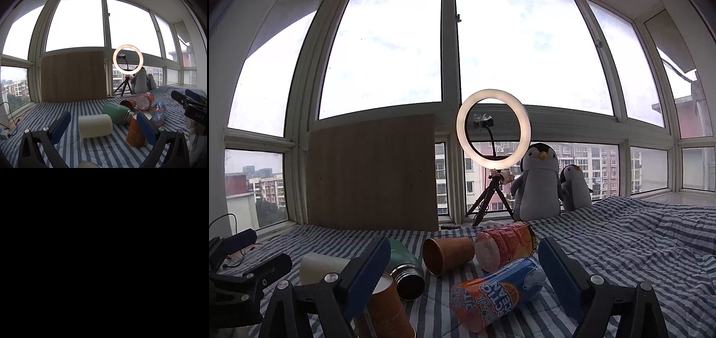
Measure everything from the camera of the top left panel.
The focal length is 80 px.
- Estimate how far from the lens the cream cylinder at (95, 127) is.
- 0.199 m
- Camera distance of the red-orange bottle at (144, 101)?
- 0.367 m
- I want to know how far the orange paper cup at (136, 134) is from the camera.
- 0.158 m
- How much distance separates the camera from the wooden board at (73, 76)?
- 0.579 m
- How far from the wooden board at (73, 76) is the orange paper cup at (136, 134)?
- 0.560 m
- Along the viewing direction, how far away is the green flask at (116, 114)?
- 0.273 m
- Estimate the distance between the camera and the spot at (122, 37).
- 0.726 m
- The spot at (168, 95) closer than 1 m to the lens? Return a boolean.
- true
